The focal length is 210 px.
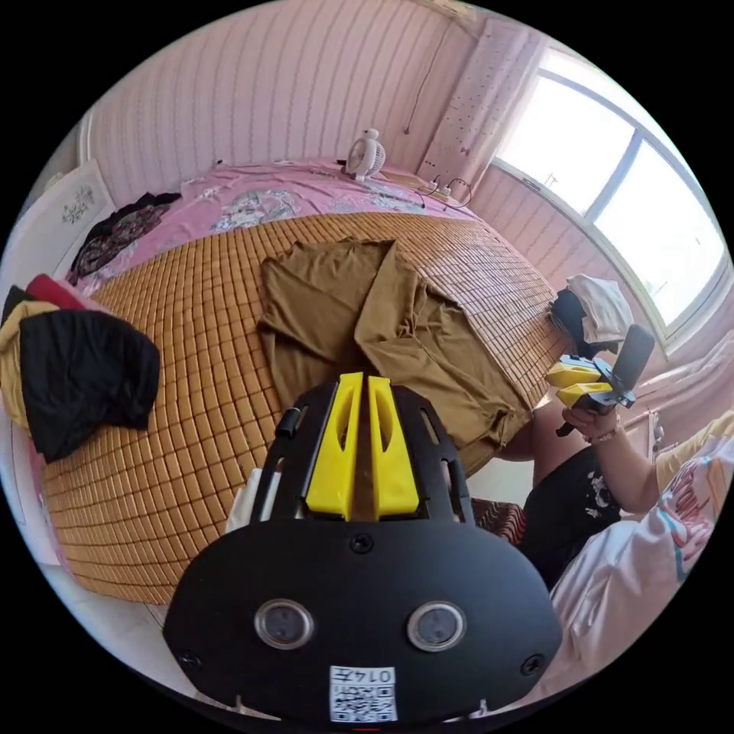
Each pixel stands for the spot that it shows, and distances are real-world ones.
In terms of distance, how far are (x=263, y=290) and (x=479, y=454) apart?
1.795 feet

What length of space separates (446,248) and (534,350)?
0.472 m

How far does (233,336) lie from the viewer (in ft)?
1.134

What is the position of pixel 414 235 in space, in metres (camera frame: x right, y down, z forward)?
(0.156, -0.503, 0.680)

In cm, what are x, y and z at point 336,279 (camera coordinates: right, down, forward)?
(-8.1, -22.0, 47.3)

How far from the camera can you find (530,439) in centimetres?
45.3

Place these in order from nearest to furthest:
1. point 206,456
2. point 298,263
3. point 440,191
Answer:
point 206,456 → point 298,263 → point 440,191

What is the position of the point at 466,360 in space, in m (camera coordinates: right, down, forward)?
(0.210, -0.028, 0.445)

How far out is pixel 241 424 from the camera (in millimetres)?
286

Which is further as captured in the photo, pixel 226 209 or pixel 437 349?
pixel 226 209

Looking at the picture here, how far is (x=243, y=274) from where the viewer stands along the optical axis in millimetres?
419

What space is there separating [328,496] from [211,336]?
1.338 ft

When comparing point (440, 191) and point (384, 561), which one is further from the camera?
point (440, 191)

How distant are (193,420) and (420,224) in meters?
0.972

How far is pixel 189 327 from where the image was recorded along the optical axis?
12.91 inches

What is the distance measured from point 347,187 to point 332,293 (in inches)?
31.59

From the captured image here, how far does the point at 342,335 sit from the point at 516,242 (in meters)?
1.701

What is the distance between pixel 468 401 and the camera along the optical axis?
39.8 centimetres

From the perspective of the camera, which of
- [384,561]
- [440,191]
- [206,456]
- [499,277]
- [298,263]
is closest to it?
[384,561]

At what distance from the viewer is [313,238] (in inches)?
21.05

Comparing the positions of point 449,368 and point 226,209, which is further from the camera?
point 226,209

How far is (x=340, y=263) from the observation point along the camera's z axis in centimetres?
50.0

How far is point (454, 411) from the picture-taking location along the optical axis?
0.382m
